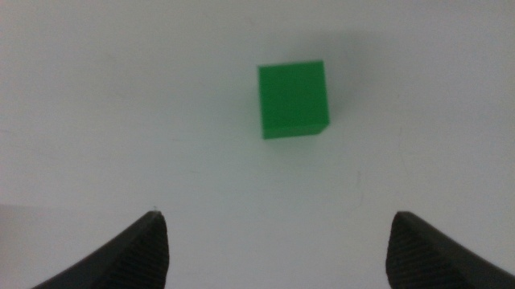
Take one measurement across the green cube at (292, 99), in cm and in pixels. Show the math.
Real size ≈ 4.9 cm
Opposite edges: (260, 102), (327, 96)
Apparent size = √((327 − 260)² + (102 − 96)²) = 67 px
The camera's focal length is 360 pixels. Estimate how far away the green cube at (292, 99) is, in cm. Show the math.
Depth = focal length × real size ÷ apparent size = 360 × 4.9 ÷ 67 = 26.3 cm
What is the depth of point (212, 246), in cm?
30.0
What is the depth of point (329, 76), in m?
0.316
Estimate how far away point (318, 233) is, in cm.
30.0
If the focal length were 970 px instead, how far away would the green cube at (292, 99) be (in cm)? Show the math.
Depth = focal length × real size ÷ apparent size = 970 × 4.9 ÷ 67 = 70.9 cm
